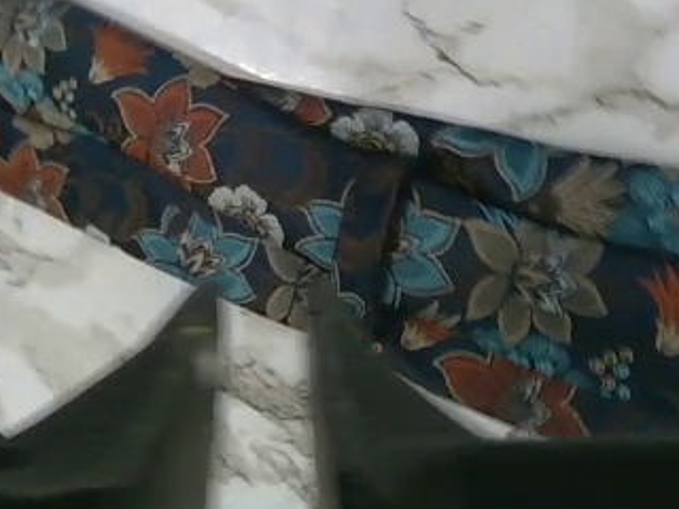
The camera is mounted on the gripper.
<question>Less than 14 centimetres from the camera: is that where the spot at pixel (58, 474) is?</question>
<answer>Yes</answer>
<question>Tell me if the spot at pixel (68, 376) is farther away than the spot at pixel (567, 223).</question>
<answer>Yes</answer>
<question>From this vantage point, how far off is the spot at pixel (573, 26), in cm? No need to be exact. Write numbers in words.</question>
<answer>Eighteen centimetres</answer>
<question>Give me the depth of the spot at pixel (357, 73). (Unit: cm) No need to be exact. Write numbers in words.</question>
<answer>Twenty-one centimetres</answer>
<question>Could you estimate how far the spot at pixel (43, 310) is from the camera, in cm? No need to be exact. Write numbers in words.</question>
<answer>Twenty-eight centimetres</answer>
